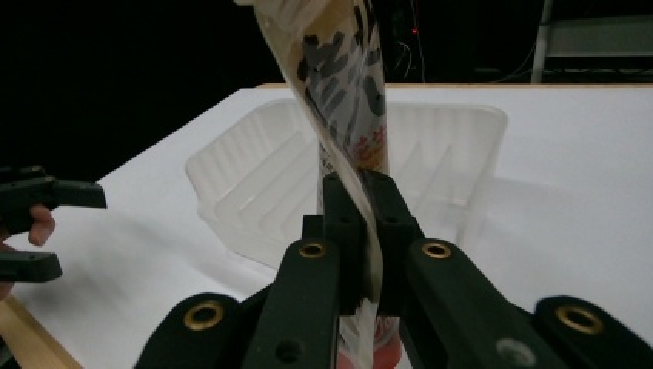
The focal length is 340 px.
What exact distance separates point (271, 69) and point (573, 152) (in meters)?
1.412

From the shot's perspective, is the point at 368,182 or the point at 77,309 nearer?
the point at 368,182

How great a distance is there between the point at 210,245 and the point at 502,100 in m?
0.386

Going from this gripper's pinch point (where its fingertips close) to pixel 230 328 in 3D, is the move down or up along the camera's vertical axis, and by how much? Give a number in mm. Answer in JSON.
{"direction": "down", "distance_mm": 17}

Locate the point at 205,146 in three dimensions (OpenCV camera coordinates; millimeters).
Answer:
(-109, -34, 302)

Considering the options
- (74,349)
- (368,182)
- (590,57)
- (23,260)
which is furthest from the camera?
(590,57)

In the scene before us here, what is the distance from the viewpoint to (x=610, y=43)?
1354 mm

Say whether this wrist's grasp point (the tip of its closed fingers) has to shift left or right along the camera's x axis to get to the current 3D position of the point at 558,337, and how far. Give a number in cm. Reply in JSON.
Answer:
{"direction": "right", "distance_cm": 2.7}

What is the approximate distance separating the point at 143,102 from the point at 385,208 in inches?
48.66

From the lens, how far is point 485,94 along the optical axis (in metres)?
0.443

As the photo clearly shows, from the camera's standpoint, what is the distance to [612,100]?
364mm

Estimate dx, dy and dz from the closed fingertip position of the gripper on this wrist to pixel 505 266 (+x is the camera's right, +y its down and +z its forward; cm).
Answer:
(12.0, 5.3, 12.6)

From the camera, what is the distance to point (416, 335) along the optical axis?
69 mm

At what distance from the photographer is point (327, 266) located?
66 mm

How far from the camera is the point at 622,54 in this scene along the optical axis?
1361 mm

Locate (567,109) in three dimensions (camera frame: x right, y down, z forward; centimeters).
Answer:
(27.1, -8.3, 37.2)

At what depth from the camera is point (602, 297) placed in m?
0.207

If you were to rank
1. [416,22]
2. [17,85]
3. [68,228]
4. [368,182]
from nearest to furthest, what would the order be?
[368,182] < [68,228] < [17,85] < [416,22]

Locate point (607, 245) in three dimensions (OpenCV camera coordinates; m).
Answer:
(0.198, 0.043, 0.233)

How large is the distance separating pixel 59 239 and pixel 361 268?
1.545 feet

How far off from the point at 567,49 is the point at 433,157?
1.576 metres

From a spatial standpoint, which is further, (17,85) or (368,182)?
(17,85)

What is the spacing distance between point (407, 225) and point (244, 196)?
228 mm

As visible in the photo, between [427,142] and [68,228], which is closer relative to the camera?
[427,142]

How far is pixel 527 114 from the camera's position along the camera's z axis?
1.251 feet

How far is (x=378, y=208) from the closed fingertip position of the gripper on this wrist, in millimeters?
29

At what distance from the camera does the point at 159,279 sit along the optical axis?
1.026 ft
